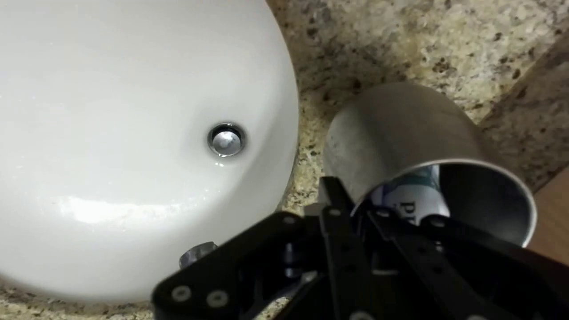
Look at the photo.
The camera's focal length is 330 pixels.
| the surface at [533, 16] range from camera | 237mm |
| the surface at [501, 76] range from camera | 260mm |
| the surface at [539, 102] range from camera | 242mm |
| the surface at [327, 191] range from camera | 153mm |
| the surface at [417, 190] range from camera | 152mm |
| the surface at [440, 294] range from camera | 78mm |
